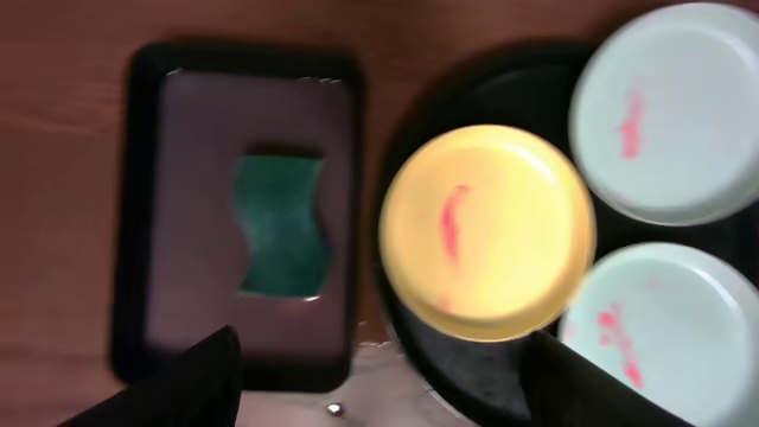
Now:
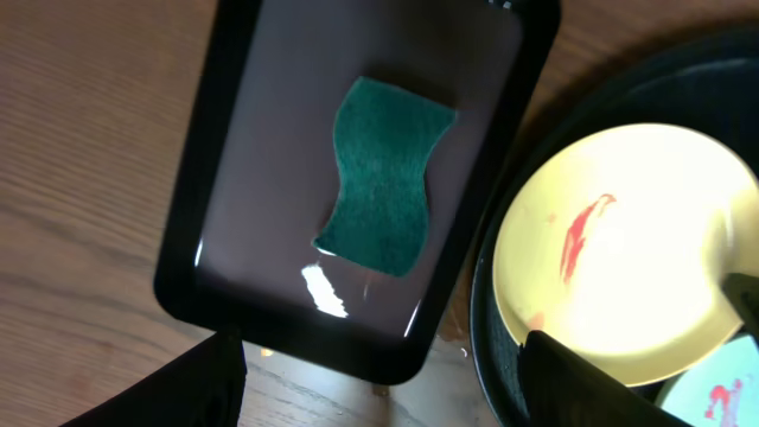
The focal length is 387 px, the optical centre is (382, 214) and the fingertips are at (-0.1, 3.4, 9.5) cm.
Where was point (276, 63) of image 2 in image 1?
[181, 164]
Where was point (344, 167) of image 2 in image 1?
[248, 226]
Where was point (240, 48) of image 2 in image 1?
[149, 160]
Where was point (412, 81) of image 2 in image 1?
[283, 148]
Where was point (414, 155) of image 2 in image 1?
[298, 201]
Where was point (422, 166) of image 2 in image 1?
[307, 206]
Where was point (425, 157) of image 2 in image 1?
[307, 199]
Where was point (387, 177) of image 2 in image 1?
[282, 223]
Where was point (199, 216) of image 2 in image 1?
[141, 298]
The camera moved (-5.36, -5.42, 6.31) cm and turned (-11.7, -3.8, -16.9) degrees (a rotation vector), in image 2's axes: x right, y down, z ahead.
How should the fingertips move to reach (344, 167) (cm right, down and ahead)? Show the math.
In image 1: (248, 226)
Lens distortion: small
With the camera's turn undone = (248, 226) rotated by (11.7, 3.8, 16.9) degrees = (287, 112)
Parallax in x = 287 - 344 = -57 px
Pixels from centre = 287 - 382 = -95 px
Depth = (focal length * move right - pixels from centre * move ahead) / parallax = (387 * (-5.36) - (-95) * 6.31) / (-57) = (-2074.32 - (-599.45)) / (-57) = -1474.87 / (-57) = 25.9 cm
Right of the camera = (x - centre x) * depth / focal length = (344 - 382) * 25.9 / 387 = -2.5 cm
Down from the camera = (y - centre y) * depth / focal length = (167 - 214) * 25.9 / 387 = -3.1 cm
Offset = (right, down, depth) - fingertips = (-2.5, -3.1, 25.9) - (-0.1, 3.4, 9.5) = (-2.4, -6.5, 16.4) cm
Is that point where the fingertips would close? no
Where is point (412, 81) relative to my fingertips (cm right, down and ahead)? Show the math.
In image 1: (283, 148)
Lens distortion: small
With the camera's turn undone = (283, 148) rotated by (11.7, 3.8, 16.9) degrees = (341, 41)
Parallax in x = 341 - 412 = -71 px
Pixels from centre = 341 - 382 = -41 px
Depth = (focal length * move right - pixels from centre * move ahead) / parallax = (387 * (-5.36) - (-41) * 6.31) / (-71) = (-2074.32 - (-258.71)) / (-71) = -1815.61 / (-71) = 25.6 cm
Right of the camera = (x - centre x) * depth / focal length = (412 - 382) * 25.6 / 387 = 2.0 cm
Down from the camera = (y - centre y) * depth / focal length = (81 - 214) * 25.6 / 387 = -8.8 cm
Offset = (right, down, depth) - fingertips = (2.0, -8.8, 25.6) - (-0.1, 3.4, 9.5) = (2.1, -12.2, 16.1) cm
Is that point where the fingertips would close? no
